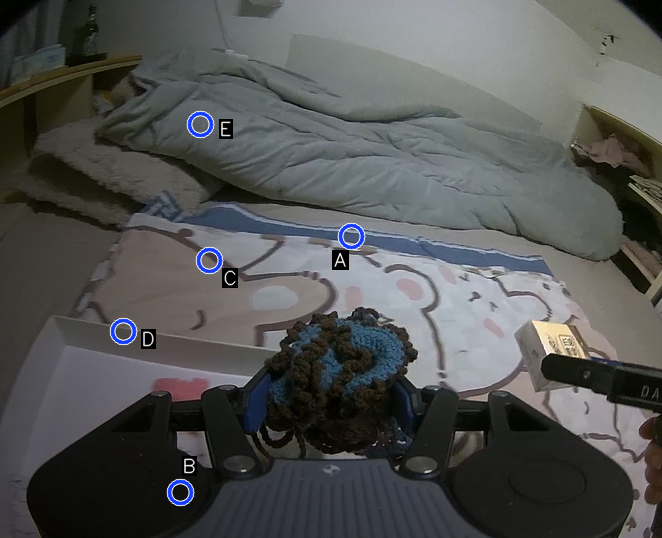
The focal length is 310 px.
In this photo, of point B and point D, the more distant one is point D.
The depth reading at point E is 19.0 inches.
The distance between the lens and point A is 22.1 inches.
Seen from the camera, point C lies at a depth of 17.4 inches.
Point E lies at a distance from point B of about 24.3 inches.
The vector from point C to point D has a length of 7.8 inches.
